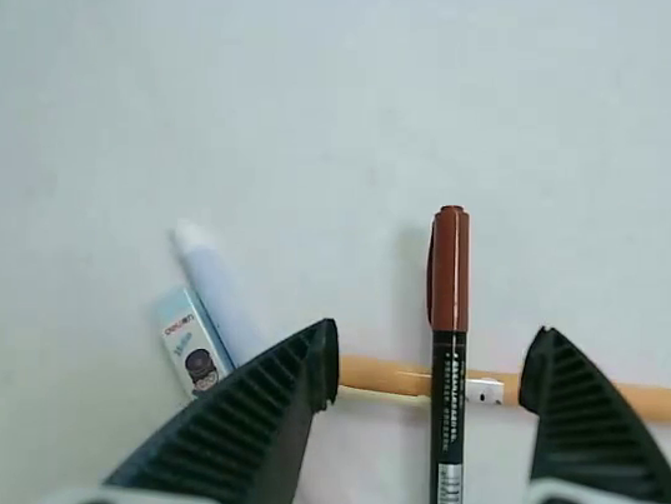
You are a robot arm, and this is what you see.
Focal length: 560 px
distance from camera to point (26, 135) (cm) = 26.4
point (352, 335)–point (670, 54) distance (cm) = 16.7
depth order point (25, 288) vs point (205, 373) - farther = point (25, 288)
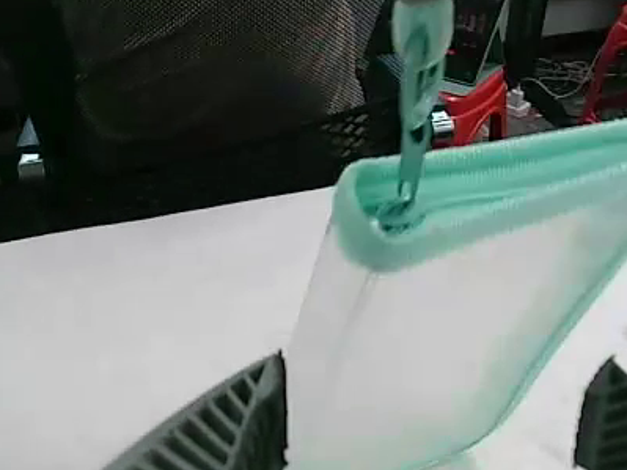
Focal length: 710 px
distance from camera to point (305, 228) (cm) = 46.8
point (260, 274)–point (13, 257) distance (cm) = 17.5
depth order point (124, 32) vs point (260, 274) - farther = point (124, 32)
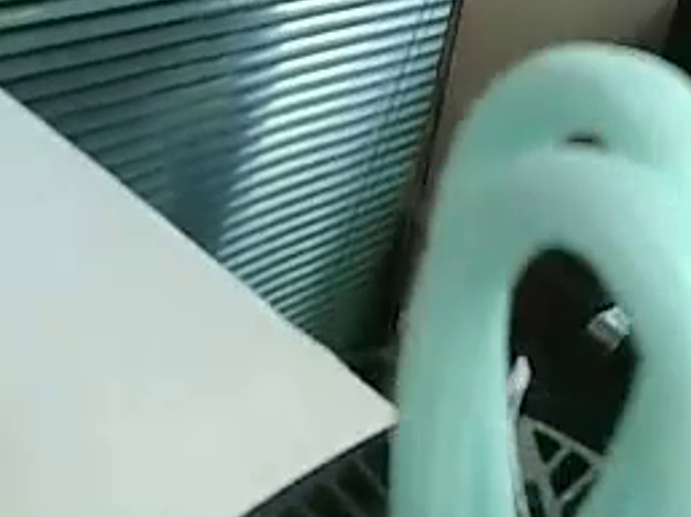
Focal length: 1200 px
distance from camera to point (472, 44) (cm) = 114.6
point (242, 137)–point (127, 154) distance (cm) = 12.7
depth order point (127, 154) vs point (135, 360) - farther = point (127, 154)
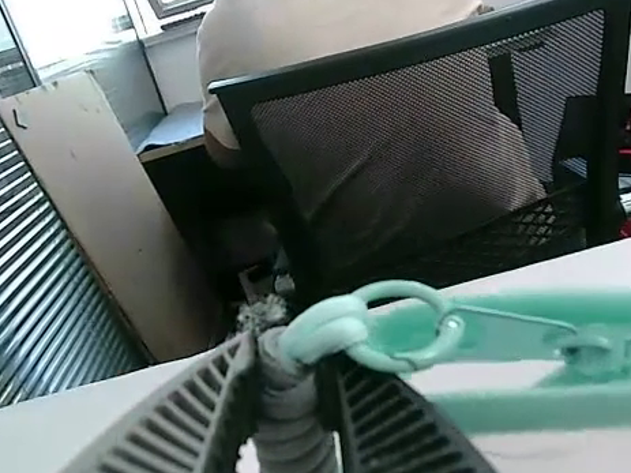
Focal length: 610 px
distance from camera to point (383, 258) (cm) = 87.2
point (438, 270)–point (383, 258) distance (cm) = 7.9
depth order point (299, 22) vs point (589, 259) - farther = point (299, 22)
